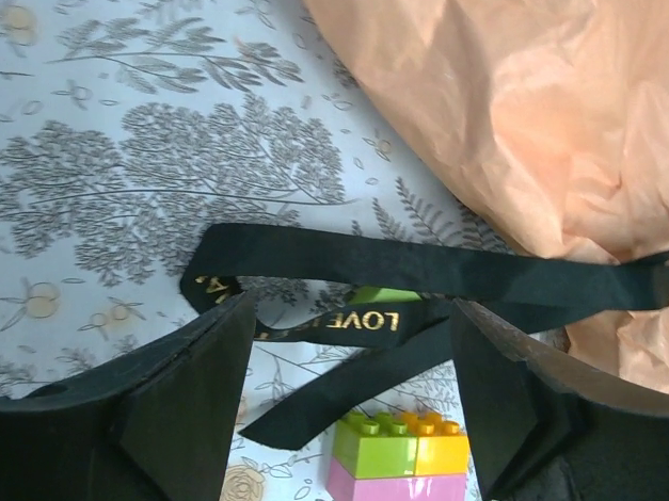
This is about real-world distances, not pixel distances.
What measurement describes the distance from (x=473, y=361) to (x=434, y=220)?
154 mm

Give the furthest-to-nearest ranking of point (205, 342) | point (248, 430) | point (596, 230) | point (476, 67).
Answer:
point (596, 230) > point (248, 430) > point (476, 67) > point (205, 342)

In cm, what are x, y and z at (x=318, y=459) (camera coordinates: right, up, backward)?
(-0.8, -10.8, -23.6)

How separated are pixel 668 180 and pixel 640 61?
6.9 cm

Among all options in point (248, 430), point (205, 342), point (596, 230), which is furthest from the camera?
point (596, 230)

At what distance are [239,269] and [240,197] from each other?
0.126 ft

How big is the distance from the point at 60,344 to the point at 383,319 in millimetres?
142

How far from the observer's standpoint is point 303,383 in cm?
23.5

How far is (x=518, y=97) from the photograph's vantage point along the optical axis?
0.195 metres

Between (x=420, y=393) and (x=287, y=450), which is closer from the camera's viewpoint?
(x=287, y=450)

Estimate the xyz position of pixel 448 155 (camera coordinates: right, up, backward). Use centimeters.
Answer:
(5.5, 4.6, -21.7)

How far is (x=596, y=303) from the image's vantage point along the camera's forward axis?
0.747 feet

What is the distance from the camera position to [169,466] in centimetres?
8.6

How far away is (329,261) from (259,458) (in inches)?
4.08

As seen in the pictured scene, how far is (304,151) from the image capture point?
9.40 inches

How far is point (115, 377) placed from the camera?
83mm

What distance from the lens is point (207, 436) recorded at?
107 millimetres

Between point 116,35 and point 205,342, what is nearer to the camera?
point 205,342

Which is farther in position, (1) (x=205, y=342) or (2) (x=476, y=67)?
(2) (x=476, y=67)

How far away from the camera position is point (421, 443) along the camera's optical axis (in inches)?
8.74

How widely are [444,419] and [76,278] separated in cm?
20.5

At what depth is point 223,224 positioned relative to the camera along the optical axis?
213mm

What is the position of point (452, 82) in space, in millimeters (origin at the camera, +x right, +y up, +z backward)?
(53, 75, -201)
